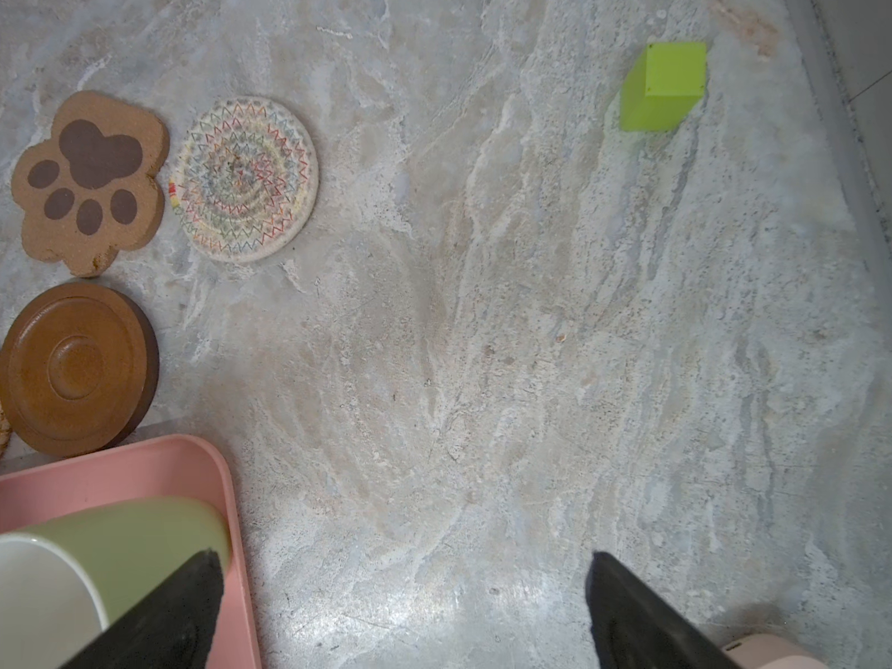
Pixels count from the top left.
Where, left or right, would the paw coaster at (88,196) be in a left-right mirrored copy of the picture?
(a) right
(b) left
a

Measuring x from the photo's centre, increasing to the right, is the tray at (166,465)'s horizontal error negative or positive?
(a) negative
(b) positive
a

To close the horizontal gap between the green block at (664,80) and the gripper by moving only the green block at (664,80), should it be shifted left or right?
(a) left
(b) right
a

